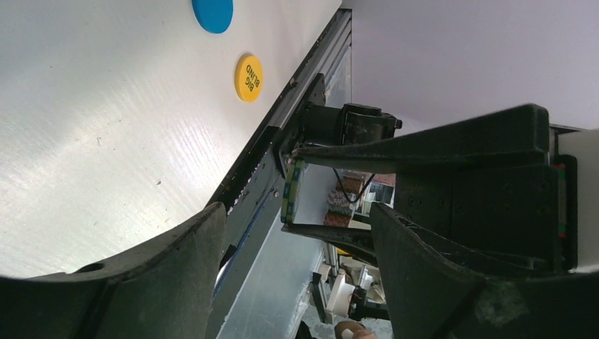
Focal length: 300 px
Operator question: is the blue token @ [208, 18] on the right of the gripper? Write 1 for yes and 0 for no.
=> 0
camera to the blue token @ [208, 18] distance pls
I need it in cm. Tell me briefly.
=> Looks like 25.9 cm.
